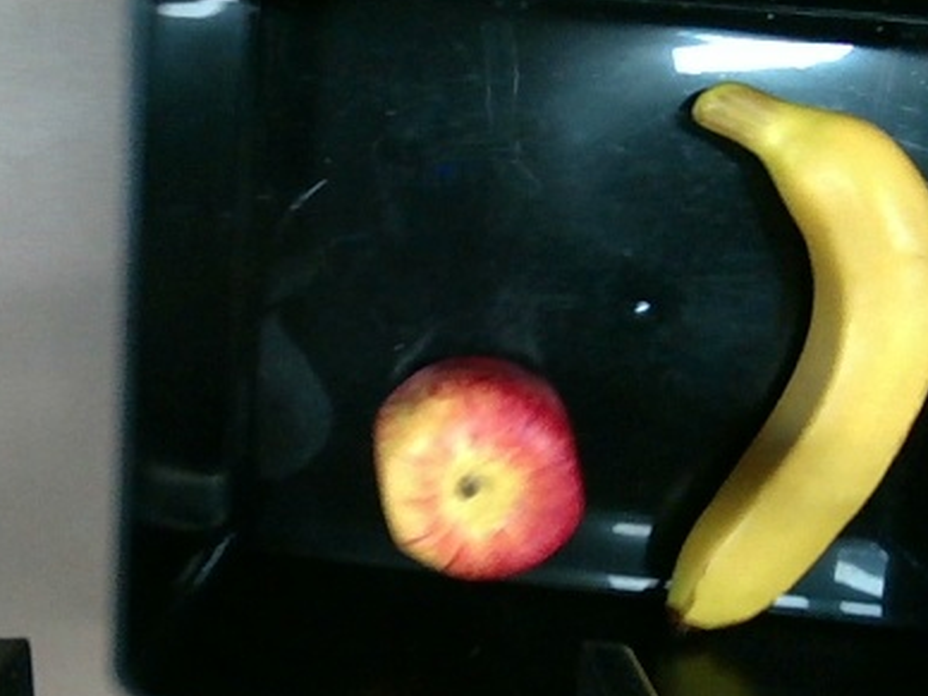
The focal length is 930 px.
Question: Would a rule saying the gripper must be to the right of the apple at (479, 467), in the camera's view, be satisfied?
Answer: no

Question: Suppose a toy car drives from the banana at (835, 381) straight to the photo's right side. Does it have to cross the middle of the photo?
Answer: no

Question: If the camera photo were rotated 180 degrees, which side of the banana at (835, 381) would the apple at (479, 467) appear on: right or left?
Answer: right

